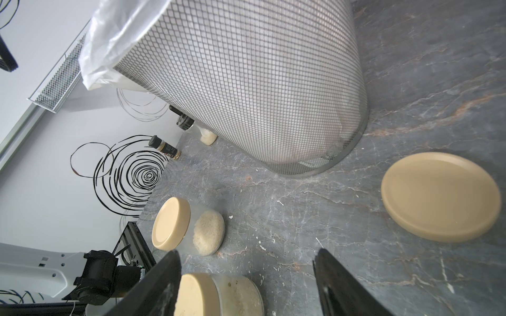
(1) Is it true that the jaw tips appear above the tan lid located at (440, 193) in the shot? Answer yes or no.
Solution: no
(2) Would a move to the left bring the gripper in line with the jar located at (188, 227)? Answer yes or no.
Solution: yes
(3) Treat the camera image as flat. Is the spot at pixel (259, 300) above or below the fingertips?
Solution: below
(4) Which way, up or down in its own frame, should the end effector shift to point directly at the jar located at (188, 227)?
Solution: down
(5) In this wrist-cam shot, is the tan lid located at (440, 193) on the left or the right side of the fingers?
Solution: right
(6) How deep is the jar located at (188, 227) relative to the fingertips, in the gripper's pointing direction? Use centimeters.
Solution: approx. 15 cm
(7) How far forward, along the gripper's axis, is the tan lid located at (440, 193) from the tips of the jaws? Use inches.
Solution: approx. 3 in
